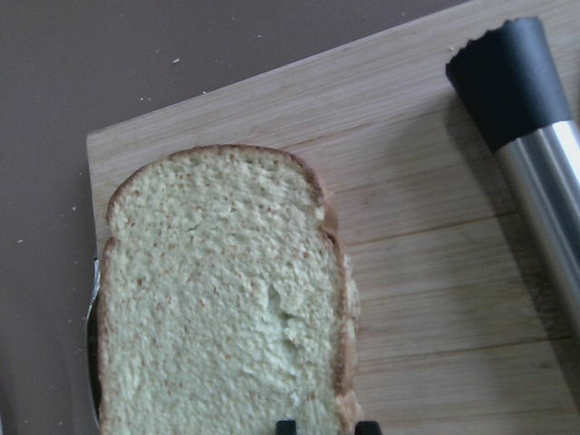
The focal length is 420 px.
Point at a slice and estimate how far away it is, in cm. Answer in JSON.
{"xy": [217, 299], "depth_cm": 16.8}
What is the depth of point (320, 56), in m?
0.188
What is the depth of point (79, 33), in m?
0.259
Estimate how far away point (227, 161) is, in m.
0.176
